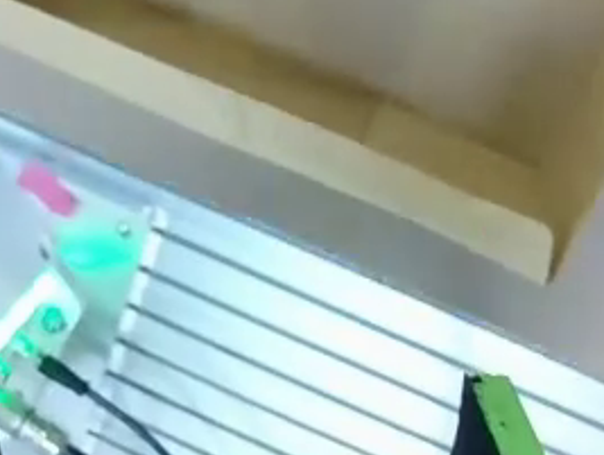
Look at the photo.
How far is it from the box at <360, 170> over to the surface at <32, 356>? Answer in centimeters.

About 34cm.

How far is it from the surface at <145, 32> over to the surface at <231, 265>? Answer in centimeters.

About 26cm.

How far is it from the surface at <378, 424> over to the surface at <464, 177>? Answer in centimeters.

About 30cm.

